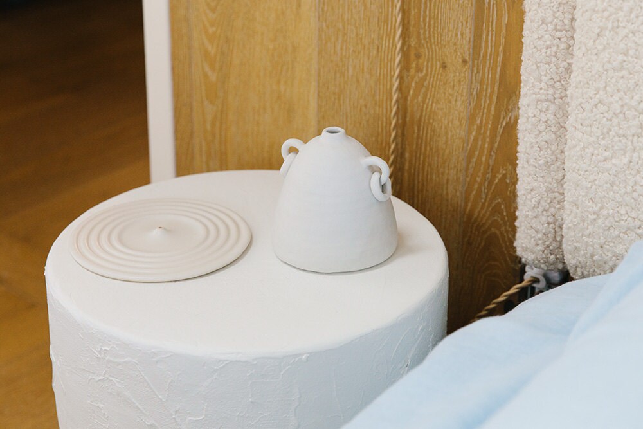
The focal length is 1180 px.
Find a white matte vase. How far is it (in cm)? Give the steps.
Location: (333, 205)
Edges: (325, 129), (341, 271)
Span in pixels = √((341 − 325)² + (271 − 129)²) = 143 px
Real span ≈ 15.7 cm
Distance from the camera = focal length × real span / span in pixels = 1180 × 15.7 / 143 = 129.6 cm
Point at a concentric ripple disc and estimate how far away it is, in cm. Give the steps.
Location: (160, 240)
Edges: (70, 246), (250, 233)
Span in pixels = √((250 − 70)² + (246 − 233)²) = 180 px
Real span ≈ 20.9 cm
Distance from the camera = focal length × real span / span in pixels = 1180 × 20.9 / 180 = 137.0 cm
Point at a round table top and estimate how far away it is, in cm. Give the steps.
Location: (251, 283)
Edges: (49, 286), (444, 280)
Span in pixels = √((444 − 49)² + (286 − 280)²) = 395 px
Real span ≈ 42.7 cm
Distance from the camera = focal length × real span / span in pixels = 1180 × 42.7 / 395 = 127.6 cm
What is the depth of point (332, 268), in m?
1.315
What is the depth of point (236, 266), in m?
1.337
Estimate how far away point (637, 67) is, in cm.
121.7
